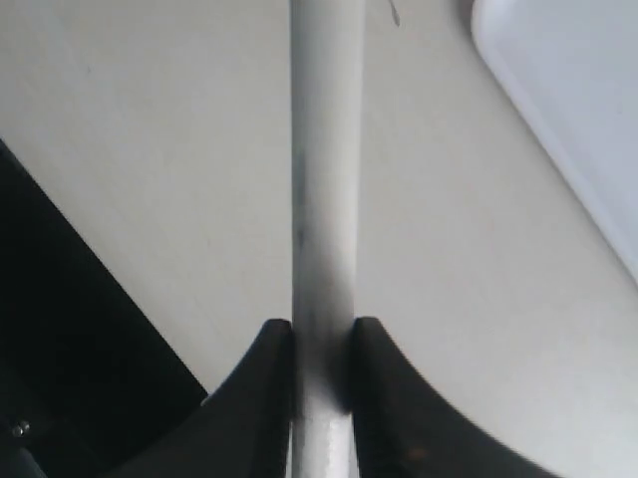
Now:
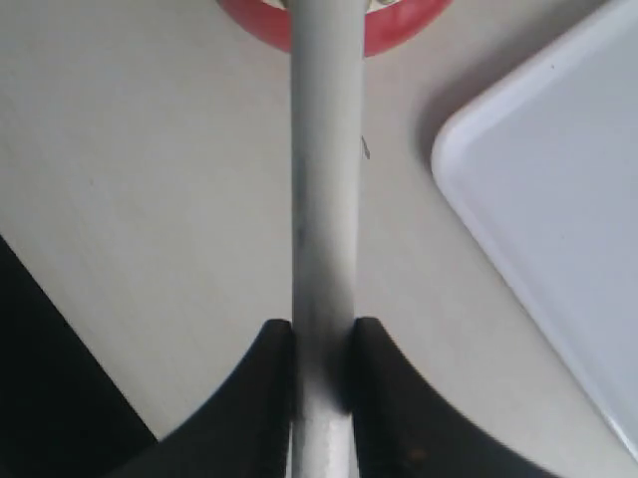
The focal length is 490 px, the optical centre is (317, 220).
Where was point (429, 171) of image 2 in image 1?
[468, 35]
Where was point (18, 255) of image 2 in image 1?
[21, 157]
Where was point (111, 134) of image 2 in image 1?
[110, 15]
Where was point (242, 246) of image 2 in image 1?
[260, 136]
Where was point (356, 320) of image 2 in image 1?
on the gripper
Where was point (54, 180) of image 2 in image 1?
[52, 71]
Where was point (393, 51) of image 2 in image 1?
out of view
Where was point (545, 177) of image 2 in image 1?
[604, 36]
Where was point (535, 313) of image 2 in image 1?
[590, 196]
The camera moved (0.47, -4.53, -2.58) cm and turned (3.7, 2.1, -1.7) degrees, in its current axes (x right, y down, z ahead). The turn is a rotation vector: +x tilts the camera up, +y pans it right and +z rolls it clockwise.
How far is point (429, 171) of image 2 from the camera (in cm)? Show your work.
Match in image 1: (468, 35)
Lens distortion: small
Corrected for the turn = (468, 35) rotated by (-3.7, -2.1, 1.7) degrees = (450, 76)
Shift in y = 76 - 171 = -95 px
Pixels from centre = 76 - 220 = -144 px
Depth = (focal length * move down - pixels from centre * move ahead) / shift = (490 * (-4.53) - (-144) * (-2.58)) / (-95) = (-2219.7 - 371.52) / (-95) = -2591.22 / (-95) = 27.3 cm
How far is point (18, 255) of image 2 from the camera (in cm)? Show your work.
Match in image 1: (21, 157)
Lens distortion: small
Corrected for the turn = (21, 157) rotated by (-3.7, -2.1, 1.7) degrees = (0, 179)
Shift in y = 179 - 255 = -76 px
Pixels from centre = 179 - 220 = -41 px
Depth = (focal length * move down - pixels from centre * move ahead) / shift = (490 * (-4.53) - (-41) * (-2.58)) / (-76) = (-2219.7 - 105.78) / (-76) = -2325.48 / (-76) = 30.6 cm
